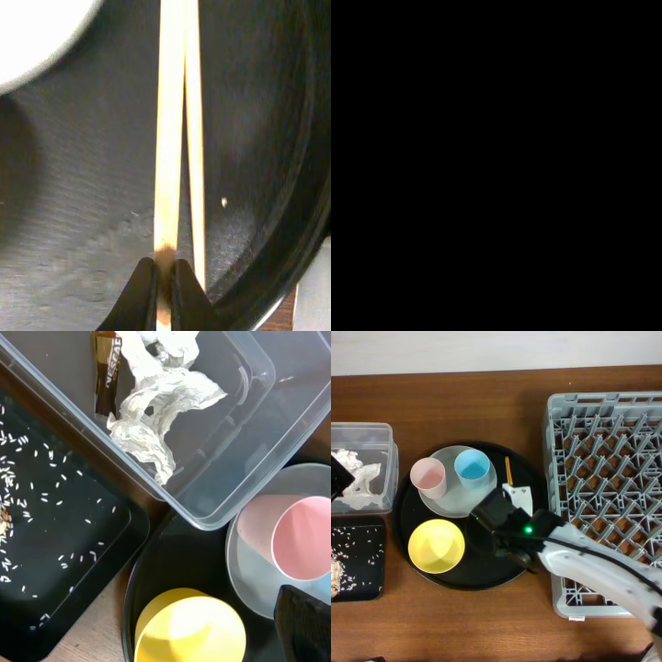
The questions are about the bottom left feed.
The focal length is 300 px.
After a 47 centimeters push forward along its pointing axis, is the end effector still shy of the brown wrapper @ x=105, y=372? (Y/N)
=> N
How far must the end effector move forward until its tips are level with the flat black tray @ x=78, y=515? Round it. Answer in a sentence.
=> The along-axis distance from the fingertips to the flat black tray @ x=78, y=515 works out to 19 centimeters.
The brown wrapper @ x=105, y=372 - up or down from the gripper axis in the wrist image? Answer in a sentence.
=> Going by the hand-eye camera, the hand must shift toward the brown wrapper @ x=105, y=372 up.
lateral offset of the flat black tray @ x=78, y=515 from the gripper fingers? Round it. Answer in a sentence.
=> The lateral offset of the flat black tray @ x=78, y=515 from the gripper fingertips is 6 centimeters left.
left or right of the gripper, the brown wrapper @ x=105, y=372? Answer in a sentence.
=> Horizontally, the brown wrapper @ x=105, y=372 is offset from the gripper to the left.
